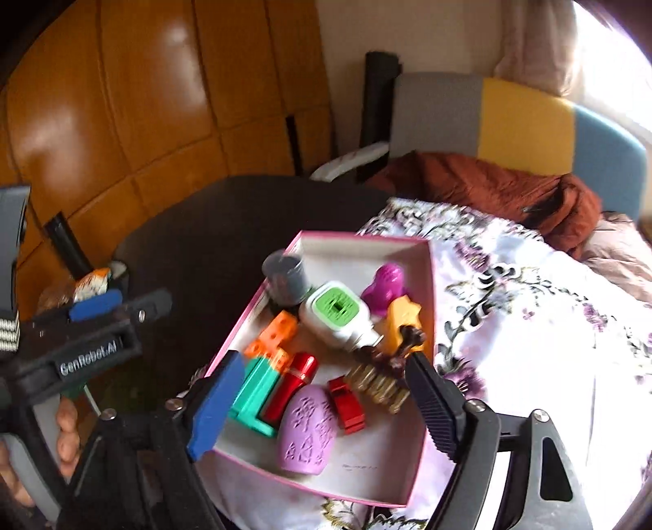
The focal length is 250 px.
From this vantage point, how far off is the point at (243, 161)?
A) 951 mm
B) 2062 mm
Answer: A
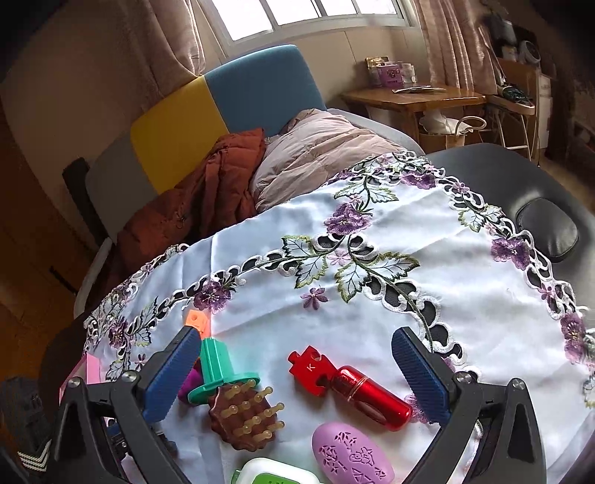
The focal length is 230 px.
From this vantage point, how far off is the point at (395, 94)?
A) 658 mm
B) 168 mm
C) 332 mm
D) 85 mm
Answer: A
